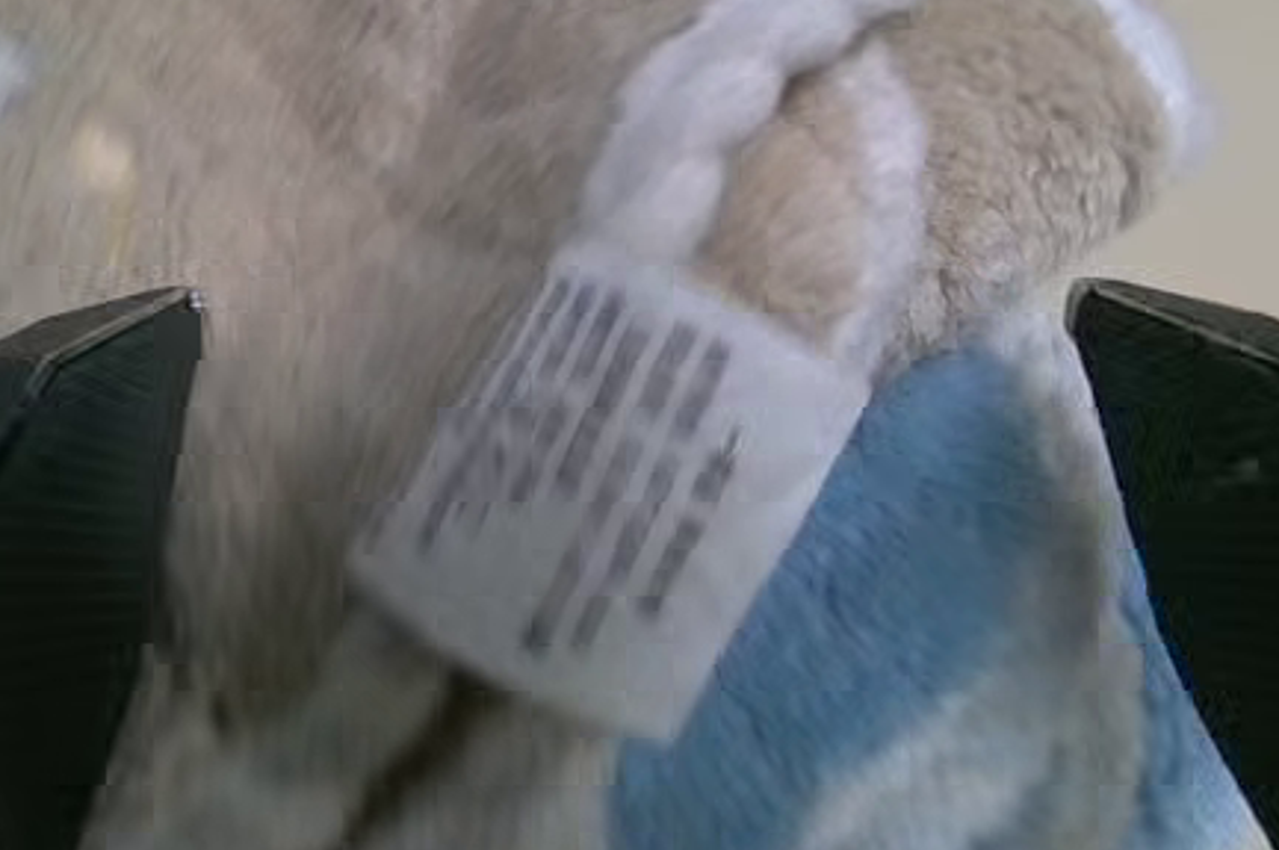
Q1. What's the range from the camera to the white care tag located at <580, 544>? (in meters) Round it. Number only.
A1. 0.07

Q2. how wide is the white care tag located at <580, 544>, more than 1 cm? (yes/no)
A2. Yes

